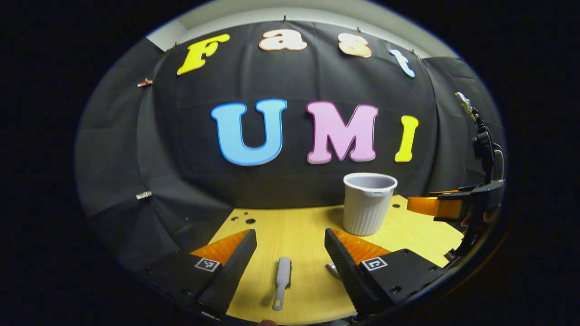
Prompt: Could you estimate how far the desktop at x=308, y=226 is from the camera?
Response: 63.2 centimetres

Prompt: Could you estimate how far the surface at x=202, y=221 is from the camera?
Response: 67.0 centimetres

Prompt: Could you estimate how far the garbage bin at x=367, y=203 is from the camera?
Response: 44.6 centimetres

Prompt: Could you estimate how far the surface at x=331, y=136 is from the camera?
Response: 62.5 centimetres

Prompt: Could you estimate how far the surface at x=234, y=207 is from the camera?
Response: 73.8 centimetres

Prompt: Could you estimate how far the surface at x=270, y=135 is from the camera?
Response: 61.5 centimetres

